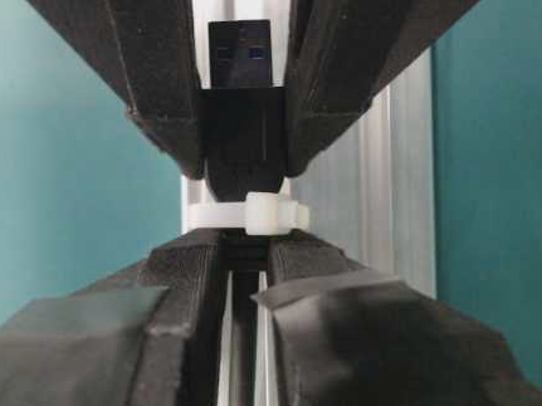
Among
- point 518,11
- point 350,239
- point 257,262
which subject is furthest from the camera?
point 518,11

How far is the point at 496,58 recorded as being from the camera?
22.5 centimetres

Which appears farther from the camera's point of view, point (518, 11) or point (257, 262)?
point (518, 11)

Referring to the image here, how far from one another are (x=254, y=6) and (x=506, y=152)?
79 mm

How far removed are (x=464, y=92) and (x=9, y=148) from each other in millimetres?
123

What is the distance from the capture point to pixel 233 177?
15.3 centimetres

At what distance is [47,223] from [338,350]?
0.147 meters

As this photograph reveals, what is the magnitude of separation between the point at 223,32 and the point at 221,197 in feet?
0.104

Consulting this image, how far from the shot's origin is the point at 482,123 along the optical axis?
0.224 meters

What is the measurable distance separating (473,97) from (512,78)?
0.012 metres

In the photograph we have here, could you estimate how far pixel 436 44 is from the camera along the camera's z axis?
224mm

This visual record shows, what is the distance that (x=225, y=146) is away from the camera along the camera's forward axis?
5.98 inches

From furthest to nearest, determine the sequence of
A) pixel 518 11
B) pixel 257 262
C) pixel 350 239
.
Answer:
1. pixel 518 11
2. pixel 350 239
3. pixel 257 262

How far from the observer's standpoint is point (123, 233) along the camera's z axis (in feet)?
0.707

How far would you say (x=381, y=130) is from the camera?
206 millimetres

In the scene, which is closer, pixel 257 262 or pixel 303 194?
pixel 257 262

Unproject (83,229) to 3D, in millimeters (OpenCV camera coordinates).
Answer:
(-49, 7, 215)

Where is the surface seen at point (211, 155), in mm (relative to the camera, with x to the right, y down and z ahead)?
(-11, -9, 152)

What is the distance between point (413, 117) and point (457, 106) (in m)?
0.022

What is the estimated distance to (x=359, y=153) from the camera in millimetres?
204

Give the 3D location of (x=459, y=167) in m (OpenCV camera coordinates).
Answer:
(0.051, -0.010, 0.223)

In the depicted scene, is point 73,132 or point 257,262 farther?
point 73,132

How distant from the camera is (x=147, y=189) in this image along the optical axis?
0.216m
